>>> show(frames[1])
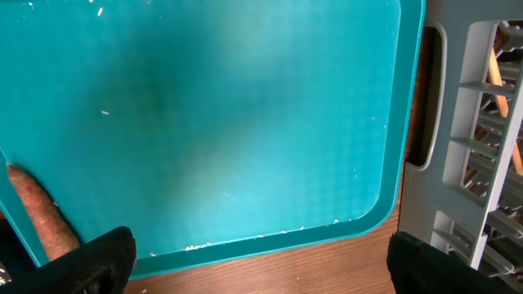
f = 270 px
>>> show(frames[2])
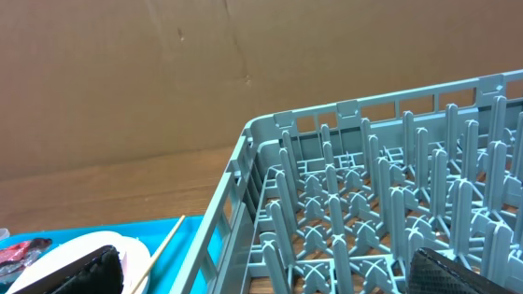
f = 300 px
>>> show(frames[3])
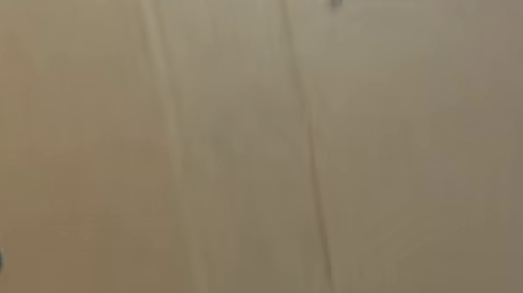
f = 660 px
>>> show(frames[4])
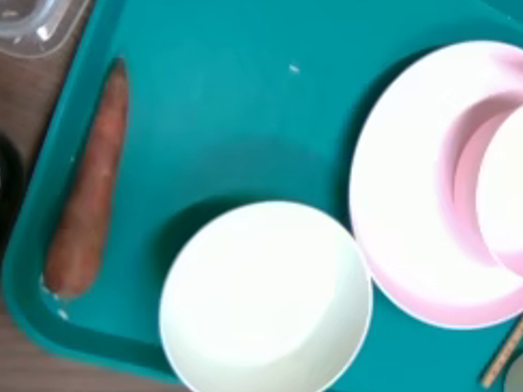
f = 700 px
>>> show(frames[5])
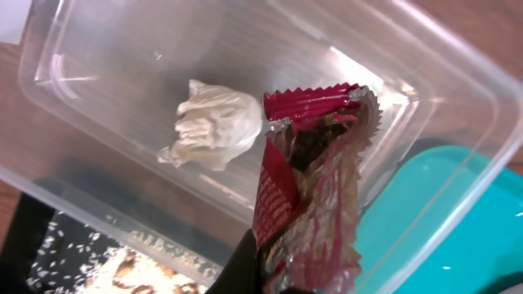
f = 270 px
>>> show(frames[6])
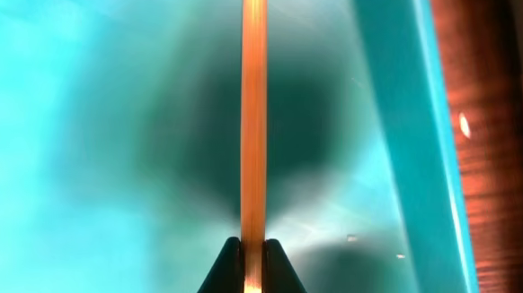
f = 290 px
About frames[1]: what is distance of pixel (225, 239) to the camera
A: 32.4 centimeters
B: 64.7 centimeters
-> A
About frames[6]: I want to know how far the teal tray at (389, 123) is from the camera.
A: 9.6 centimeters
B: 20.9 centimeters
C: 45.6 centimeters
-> A
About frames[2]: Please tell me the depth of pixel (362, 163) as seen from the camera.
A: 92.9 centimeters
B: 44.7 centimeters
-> B
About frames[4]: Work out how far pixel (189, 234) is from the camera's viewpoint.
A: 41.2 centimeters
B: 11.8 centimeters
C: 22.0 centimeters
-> A
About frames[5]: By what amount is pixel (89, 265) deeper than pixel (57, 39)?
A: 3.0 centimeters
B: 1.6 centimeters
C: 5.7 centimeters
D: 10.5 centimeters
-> C
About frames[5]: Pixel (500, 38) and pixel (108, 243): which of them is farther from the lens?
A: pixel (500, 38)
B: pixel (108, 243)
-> B
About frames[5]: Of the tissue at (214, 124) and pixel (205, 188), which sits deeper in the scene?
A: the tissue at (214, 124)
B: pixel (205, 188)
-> B
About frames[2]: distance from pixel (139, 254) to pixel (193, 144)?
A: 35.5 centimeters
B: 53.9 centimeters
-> A
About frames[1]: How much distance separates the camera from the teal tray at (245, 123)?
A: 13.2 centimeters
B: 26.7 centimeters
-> B
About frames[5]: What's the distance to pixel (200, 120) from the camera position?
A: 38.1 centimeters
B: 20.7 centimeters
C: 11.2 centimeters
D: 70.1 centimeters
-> B
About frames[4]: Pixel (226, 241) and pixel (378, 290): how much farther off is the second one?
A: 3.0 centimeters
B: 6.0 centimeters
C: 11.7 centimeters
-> B
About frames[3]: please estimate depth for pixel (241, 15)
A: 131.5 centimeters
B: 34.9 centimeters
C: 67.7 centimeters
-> C
